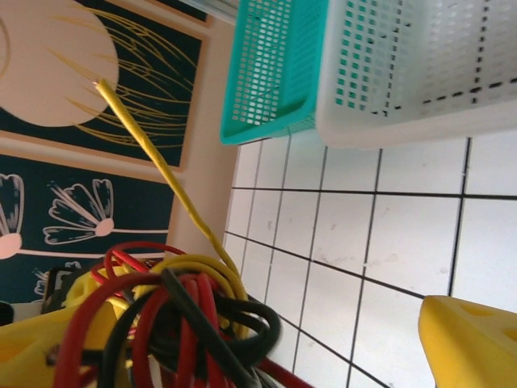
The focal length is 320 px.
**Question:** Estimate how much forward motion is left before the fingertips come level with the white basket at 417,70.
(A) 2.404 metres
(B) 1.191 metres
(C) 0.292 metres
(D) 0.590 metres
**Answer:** C

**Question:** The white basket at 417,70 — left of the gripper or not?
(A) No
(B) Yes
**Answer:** A

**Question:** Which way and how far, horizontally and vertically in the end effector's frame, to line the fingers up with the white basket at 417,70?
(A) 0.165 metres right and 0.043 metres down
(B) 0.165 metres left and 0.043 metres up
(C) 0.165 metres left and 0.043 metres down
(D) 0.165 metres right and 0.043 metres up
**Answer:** D

